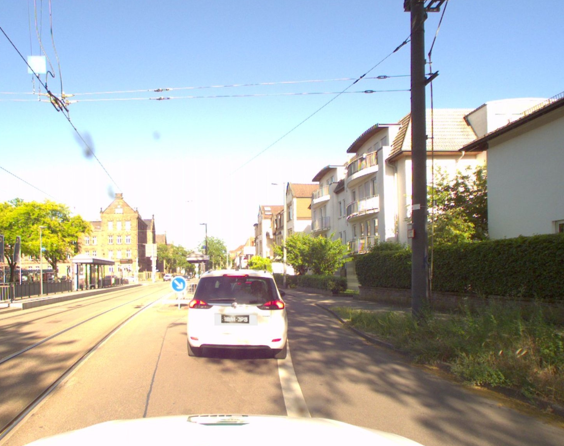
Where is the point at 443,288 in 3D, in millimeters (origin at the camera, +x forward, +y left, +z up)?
(13633, -5234, -2251)

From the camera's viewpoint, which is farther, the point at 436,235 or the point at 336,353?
the point at 436,235

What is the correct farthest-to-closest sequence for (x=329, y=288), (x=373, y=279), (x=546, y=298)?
(x=329, y=288), (x=373, y=279), (x=546, y=298)

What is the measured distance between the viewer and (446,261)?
13.4 m

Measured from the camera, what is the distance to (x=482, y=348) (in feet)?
19.6

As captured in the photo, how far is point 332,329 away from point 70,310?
38.6 ft

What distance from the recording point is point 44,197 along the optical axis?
52.3 m

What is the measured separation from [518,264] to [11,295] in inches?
758

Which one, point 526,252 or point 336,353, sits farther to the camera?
point 526,252

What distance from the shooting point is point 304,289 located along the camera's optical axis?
2952cm

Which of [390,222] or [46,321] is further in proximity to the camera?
[390,222]

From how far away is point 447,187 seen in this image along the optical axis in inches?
835

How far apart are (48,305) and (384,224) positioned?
21.4m

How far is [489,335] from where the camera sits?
6.34 m

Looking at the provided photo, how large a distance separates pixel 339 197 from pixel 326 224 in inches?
120

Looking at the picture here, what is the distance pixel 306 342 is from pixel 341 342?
817 mm

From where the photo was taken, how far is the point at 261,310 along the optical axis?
6210 millimetres

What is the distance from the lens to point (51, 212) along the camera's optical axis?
5238 cm

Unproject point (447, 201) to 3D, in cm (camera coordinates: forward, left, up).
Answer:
(2163, -824, 91)

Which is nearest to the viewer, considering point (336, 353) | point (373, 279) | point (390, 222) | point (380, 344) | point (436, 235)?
point (336, 353)

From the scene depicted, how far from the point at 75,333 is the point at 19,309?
897 centimetres

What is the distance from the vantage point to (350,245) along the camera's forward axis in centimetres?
3019

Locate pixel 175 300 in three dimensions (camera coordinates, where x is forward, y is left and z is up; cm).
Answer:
(1692, 511, -358)
